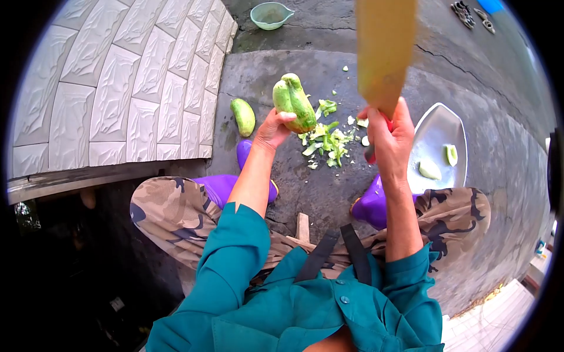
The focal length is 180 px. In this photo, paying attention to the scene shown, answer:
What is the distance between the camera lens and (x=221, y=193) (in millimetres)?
377

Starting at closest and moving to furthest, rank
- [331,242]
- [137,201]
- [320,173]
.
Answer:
[137,201] < [331,242] < [320,173]

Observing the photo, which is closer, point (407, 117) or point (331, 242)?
point (407, 117)

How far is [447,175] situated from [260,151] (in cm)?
70.4

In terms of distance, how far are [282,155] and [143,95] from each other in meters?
0.47

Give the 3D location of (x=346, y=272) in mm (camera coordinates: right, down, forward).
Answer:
(109, 179, 279)

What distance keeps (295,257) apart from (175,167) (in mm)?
629

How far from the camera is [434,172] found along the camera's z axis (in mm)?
506

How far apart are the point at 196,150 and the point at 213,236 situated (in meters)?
0.36

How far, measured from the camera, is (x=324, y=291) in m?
0.19

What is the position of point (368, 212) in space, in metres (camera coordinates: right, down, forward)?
(0.244, 0.115, 0.490)

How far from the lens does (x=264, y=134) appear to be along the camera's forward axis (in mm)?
379

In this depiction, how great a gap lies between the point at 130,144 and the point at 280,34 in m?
0.73

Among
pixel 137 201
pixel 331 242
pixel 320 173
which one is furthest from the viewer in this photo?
pixel 320 173

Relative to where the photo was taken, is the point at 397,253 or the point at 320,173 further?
the point at 320,173

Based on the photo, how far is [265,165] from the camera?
1.234 ft

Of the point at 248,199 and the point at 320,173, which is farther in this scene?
the point at 320,173

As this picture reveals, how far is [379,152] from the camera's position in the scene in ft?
0.67

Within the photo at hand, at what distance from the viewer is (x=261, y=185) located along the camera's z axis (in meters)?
0.36

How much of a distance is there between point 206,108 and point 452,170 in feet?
3.19

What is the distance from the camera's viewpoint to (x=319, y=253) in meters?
0.30

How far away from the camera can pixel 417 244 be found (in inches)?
8.17

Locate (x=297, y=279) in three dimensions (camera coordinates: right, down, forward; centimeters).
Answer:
(1.8, 17.0, 25.7)
